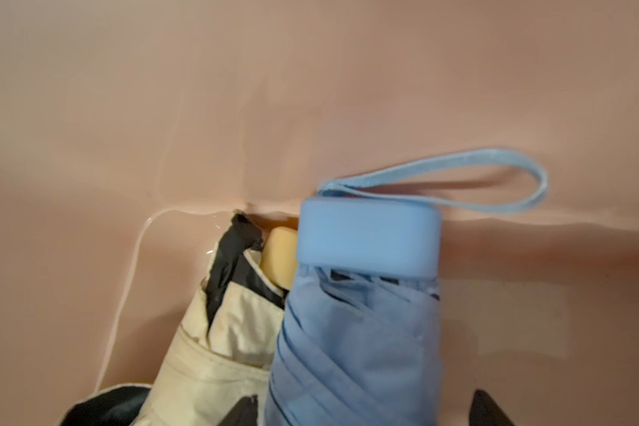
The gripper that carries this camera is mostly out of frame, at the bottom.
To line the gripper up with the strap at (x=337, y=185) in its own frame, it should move 0.9 centimetres to the left and 5.6 centimetres up.
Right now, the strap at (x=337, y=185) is 7.5 centimetres from the gripper tips.
